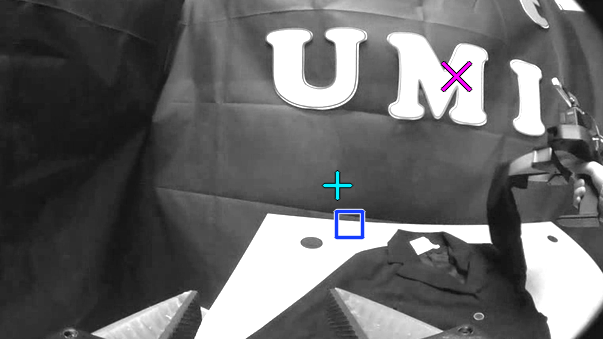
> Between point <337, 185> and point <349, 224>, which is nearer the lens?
point <349, 224>
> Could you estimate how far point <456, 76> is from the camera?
578 mm
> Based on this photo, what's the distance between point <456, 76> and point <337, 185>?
519 mm
